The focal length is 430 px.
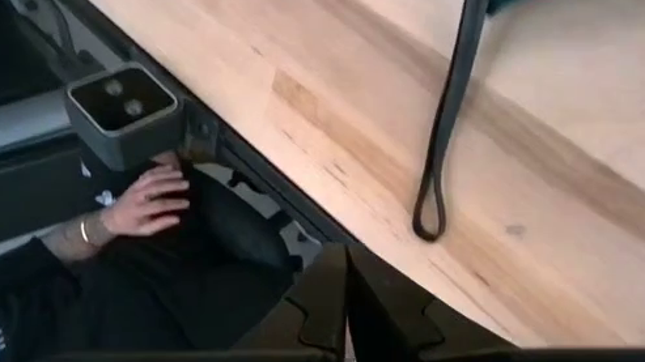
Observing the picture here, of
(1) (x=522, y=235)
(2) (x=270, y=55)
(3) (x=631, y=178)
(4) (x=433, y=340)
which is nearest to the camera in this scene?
(4) (x=433, y=340)

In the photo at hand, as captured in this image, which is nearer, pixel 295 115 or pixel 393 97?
pixel 393 97

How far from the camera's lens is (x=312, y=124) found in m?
0.198

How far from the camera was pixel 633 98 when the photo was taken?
0.114m

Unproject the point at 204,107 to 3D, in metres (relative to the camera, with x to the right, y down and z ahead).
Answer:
(-0.067, -0.042, 0.241)

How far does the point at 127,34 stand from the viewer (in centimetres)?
26.9

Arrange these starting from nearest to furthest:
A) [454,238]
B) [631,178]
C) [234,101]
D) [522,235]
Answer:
[631,178] < [522,235] < [454,238] < [234,101]

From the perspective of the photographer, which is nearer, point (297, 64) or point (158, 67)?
point (297, 64)

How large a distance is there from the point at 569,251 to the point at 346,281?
3.94 inches

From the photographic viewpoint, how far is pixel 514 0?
0.391ft

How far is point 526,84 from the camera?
5.08 inches

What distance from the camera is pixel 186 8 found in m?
0.218

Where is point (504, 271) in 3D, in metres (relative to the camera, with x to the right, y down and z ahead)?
(0.070, 0.035, 0.165)

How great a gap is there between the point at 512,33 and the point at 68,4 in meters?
0.301

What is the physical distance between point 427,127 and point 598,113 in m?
0.054

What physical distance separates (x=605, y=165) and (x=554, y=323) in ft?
0.228

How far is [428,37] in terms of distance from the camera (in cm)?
14.2

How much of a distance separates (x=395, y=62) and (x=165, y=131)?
13.1 centimetres

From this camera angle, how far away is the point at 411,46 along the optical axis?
148 mm

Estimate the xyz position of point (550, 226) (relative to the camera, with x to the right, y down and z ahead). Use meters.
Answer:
(0.077, 0.016, 0.145)

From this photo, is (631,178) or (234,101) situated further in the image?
(234,101)

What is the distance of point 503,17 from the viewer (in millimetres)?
125

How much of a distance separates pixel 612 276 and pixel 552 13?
0.086 metres
